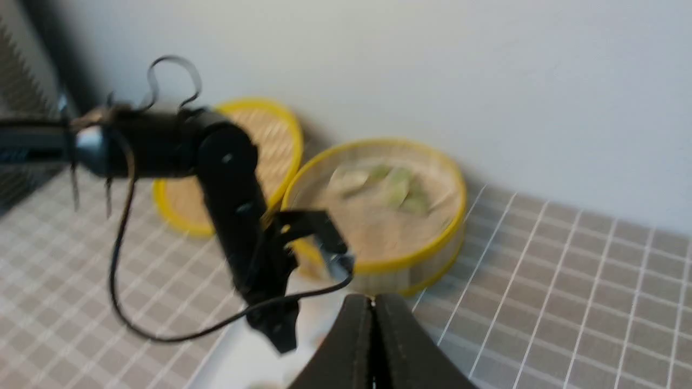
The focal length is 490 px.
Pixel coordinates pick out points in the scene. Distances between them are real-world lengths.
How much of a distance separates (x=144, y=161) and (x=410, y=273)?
1.174ft

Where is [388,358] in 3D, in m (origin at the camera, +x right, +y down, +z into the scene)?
(0.006, 0.028, 0.088)

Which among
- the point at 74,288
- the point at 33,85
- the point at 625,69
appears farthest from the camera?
the point at 33,85

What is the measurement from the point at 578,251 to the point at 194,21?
73.8 cm

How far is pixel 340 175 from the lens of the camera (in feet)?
2.523

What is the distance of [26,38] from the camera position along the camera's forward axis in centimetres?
106.8

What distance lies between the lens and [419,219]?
0.709 m

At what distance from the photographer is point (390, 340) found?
9.2cm

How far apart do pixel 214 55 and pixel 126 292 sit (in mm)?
458

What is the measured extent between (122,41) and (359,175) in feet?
2.110

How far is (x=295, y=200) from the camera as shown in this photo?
0.746 metres

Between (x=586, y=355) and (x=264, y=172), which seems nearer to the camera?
(x=586, y=355)

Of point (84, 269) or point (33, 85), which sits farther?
point (33, 85)

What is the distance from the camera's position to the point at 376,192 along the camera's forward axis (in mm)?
753

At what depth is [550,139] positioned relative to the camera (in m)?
0.677

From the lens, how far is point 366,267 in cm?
60.9

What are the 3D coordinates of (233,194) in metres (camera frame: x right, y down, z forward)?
(-0.106, -0.008, 0.423)

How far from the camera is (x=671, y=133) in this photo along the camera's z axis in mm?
585

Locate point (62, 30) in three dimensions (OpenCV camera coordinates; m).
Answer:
(-0.679, -0.401, 1.138)

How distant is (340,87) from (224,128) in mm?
439

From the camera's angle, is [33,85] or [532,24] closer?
[532,24]

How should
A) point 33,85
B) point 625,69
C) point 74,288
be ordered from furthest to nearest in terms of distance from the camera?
point 33,85, point 74,288, point 625,69

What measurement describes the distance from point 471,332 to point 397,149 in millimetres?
318
